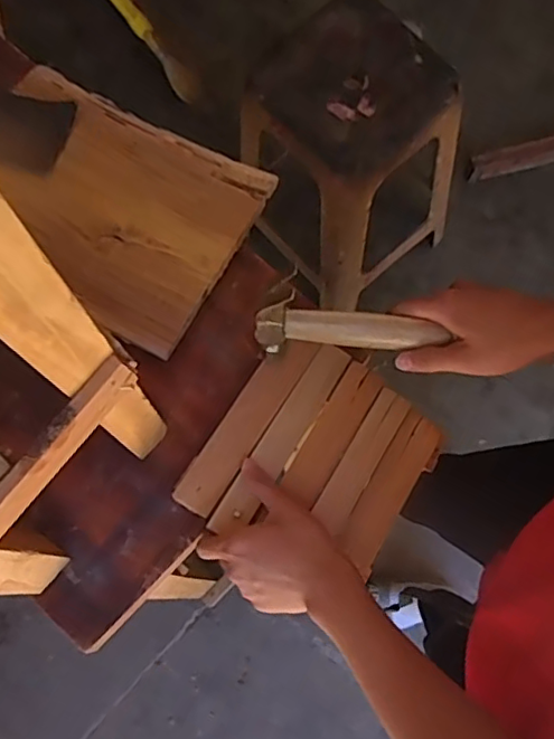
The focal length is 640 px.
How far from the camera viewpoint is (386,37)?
1019mm

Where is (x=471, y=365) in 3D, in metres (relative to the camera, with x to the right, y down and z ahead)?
(0.163, -0.001, 0.532)

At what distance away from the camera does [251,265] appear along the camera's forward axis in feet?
2.233

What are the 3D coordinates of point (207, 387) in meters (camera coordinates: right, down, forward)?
(-0.070, 0.022, 0.663)

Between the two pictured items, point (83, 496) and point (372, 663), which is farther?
point (83, 496)

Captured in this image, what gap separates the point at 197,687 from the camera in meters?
1.314

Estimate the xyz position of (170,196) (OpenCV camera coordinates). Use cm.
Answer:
(-10.9, -17.5, 69.7)

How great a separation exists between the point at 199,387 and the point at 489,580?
0.336 m

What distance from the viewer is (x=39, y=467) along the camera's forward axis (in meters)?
0.409

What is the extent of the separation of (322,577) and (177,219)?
39.2 centimetres

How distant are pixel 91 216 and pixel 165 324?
0.470ft

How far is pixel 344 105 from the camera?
995mm

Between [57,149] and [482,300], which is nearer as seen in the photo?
[482,300]

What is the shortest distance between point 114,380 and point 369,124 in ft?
2.385

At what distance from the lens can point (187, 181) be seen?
27.78 inches

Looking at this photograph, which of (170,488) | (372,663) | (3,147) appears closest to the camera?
(372,663)

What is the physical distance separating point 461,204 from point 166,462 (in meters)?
0.994

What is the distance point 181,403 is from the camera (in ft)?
2.101

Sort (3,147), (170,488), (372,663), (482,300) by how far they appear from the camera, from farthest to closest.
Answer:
(3,147), (170,488), (482,300), (372,663)

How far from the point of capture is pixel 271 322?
0.557 meters

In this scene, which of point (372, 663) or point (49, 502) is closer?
point (372, 663)

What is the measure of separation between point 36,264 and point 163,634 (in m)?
1.228

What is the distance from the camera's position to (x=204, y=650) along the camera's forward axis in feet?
4.373
